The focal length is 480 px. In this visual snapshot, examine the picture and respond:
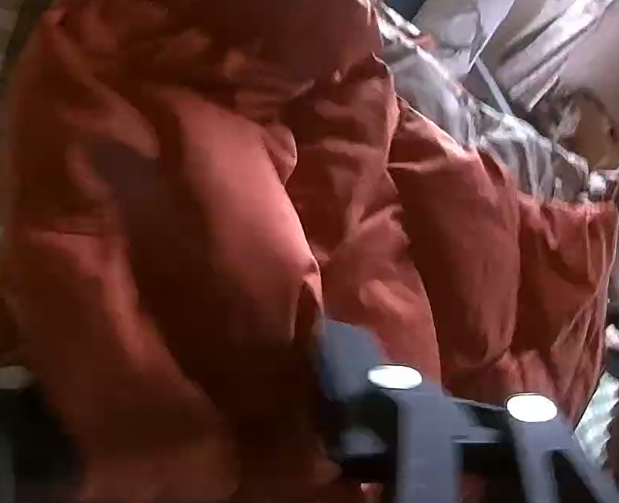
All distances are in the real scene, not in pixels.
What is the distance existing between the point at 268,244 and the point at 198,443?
0.04m

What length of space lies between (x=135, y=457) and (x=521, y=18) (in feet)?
6.78

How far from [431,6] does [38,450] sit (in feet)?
4.16

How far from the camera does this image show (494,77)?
1784mm

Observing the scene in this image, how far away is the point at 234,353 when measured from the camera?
0.09 metres

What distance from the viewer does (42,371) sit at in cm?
7.8

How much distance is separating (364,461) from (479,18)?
1.29m

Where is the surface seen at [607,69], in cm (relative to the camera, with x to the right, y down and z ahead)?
(165.3, -84.4, 204.4)

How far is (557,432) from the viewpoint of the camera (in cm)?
7.5

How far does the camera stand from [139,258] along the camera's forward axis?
0.09 metres

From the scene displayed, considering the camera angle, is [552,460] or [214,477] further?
[214,477]

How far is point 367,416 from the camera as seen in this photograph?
0.08 metres

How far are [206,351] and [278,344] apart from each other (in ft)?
0.05

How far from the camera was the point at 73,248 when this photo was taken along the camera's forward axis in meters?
0.08

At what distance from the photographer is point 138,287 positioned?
0.09 m

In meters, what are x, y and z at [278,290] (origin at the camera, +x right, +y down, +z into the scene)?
(-0.006, 0.008, 0.093)

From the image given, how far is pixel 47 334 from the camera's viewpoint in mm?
80

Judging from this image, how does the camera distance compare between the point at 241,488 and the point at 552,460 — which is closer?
the point at 552,460

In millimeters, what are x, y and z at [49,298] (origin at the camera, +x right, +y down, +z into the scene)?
(-49, 11, 81)

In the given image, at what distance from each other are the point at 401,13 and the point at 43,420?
4.128 ft
